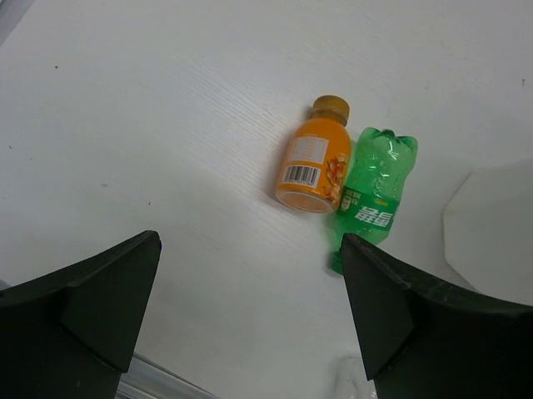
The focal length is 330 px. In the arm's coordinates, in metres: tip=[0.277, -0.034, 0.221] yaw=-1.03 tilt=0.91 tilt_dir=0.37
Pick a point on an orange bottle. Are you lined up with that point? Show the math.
Orange bottle: at (317, 160)
Going straight down, the gripper lands at: (215, 219)
Gap right in the picture: about 0.088 m
Gap up in the picture: about 0.058 m
Picture right, in the arm's axes = (cos(yaw), sin(yaw)) = (cos(-1.03), sin(-1.03)) = (0.515, -0.857)
Picture up, in the arm's axes = (-sin(yaw), cos(yaw)) = (0.857, 0.515)
Move = gap right * picture right + gap up * picture up = 0.088 * (0.515, -0.857) + 0.058 * (0.857, 0.515) = (0.095, -0.046) m
Goal = tip + move = (0.277, -0.034) + (0.095, -0.046) = (0.372, -0.080) m
Length of the move = sqrt(0.095^2 + (-0.046)^2) = 0.106 m
Lined up (within 0.02 m)? 0.106 >= 0.02, so no
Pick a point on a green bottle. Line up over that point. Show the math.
Green bottle: at (386, 157)
Going straight down, the gripper lands at: (215, 219)
Gap right in the picture: about 0.162 m
Gap up in the picture: about 0.064 m
Picture right, in the arm's axes = (cos(yaw), sin(yaw)) = (cos(-1.03), sin(-1.03)) = (0.515, -0.857)
Picture up, in the arm's axes = (-sin(yaw), cos(yaw)) = (0.857, 0.515)
Move = gap right * picture right + gap up * picture up = 0.162 * (0.515, -0.857) + 0.064 * (0.857, 0.515) = (0.138, -0.106) m
Goal = tip + move = (0.277, -0.034) + (0.138, -0.106) = (0.415, -0.140) m
Length of the move = sqrt(0.138^2 + (-0.106)^2) = 0.174 m
Lined up already (within 0.02 m)? 0.174 >= 0.02, so no
